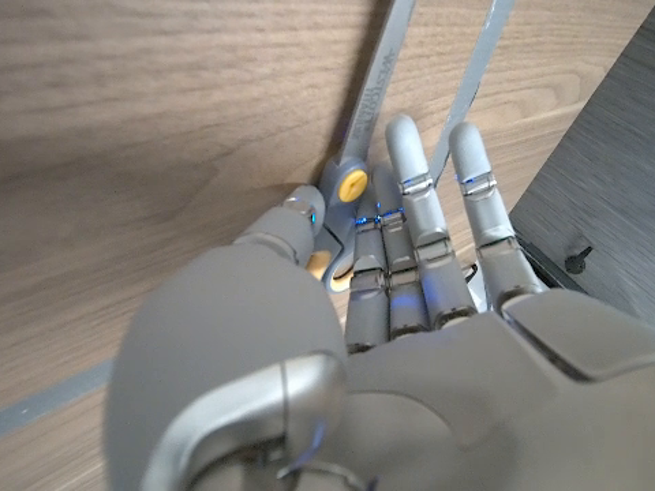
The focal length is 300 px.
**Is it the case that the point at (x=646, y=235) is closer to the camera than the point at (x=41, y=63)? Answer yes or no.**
no

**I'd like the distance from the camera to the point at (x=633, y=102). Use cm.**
103.7 centimeters from the camera.

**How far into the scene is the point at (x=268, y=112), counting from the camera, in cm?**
It's 10.9 centimeters away.

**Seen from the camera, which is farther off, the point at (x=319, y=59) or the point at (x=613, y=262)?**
the point at (x=613, y=262)

